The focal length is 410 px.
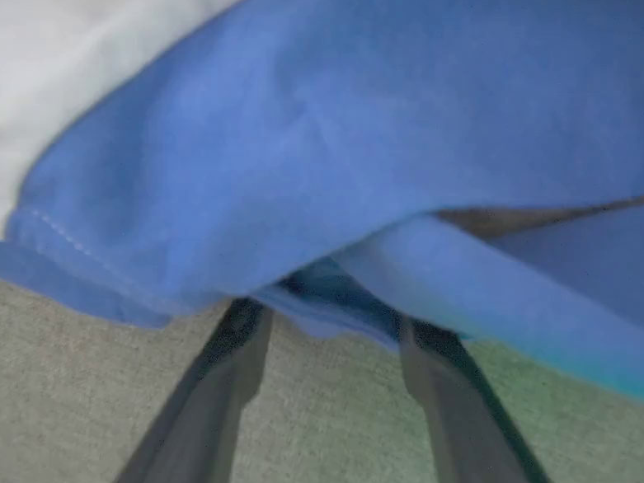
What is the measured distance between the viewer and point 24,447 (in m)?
0.109

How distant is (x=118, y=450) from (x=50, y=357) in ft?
0.096

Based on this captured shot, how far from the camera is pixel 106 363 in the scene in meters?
0.101

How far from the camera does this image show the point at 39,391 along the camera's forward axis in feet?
0.336

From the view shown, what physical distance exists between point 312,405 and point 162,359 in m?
0.038

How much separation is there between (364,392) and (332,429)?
12 millimetres

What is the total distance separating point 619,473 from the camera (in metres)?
0.093

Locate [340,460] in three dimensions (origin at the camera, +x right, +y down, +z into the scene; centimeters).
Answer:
(0.4, 5.3, 9.9)

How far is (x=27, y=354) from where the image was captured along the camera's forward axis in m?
0.104

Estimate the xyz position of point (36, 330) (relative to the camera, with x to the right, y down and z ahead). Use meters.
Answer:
(-0.072, 0.022, 0.103)

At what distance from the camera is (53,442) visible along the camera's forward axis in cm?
10.7

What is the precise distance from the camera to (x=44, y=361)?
0.104 meters

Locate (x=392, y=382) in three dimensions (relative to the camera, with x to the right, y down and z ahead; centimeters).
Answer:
(1.6, 3.2, 9.2)

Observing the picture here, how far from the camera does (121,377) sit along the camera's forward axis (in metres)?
0.101

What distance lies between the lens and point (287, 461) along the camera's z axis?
100mm
